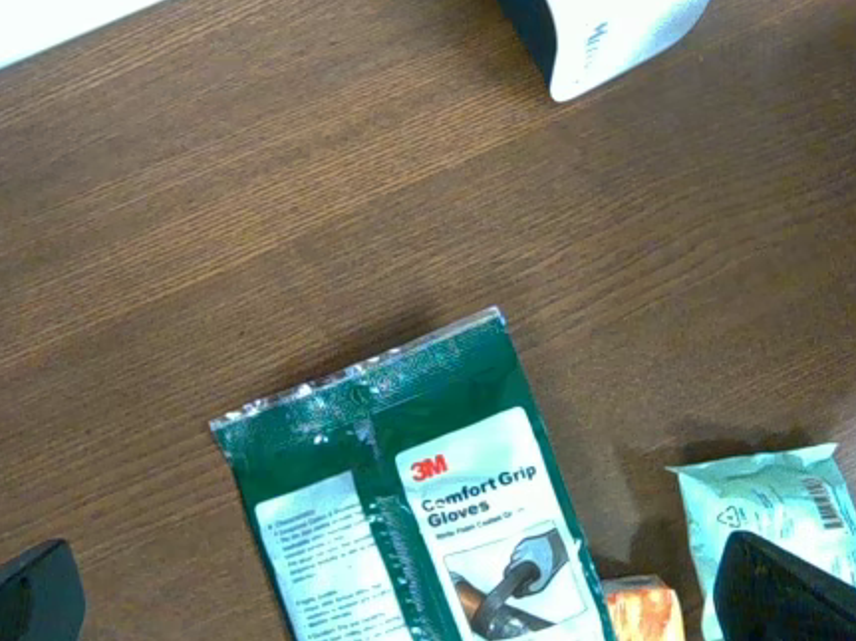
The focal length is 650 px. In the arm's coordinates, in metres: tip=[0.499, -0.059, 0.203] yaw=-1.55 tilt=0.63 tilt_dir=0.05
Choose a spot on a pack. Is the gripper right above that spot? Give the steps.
Pack: pixel (426, 554)
Where the gripper would land: (407, 496)
Gap right in the image ≈ 0.007 m
Gap up in the image ≈ -0.024 m
Image right, in the arm's axes = (cos(yaw), sin(yaw)) = (cos(-1.55), sin(-1.55)) = (0.021, -1.000)
Image up, in the arm's axes = (-sin(yaw), cos(yaw)) = (1.000, 0.021)
Move = gap right × image right + gap up × image up = 0.007 × (0.021, -1.000) + (-0.024) × (1.000, 0.021) = (-0.024, -0.008) m
New position = tip + move = (0.499, -0.059) + (-0.024, -0.008) = (0.475, -0.067) m
Distance to move = √((-0.024)² + (-0.008)²) = 0.025 m
Lined up (within 0.02 m)? 0.025 ≥ 0.02, so no
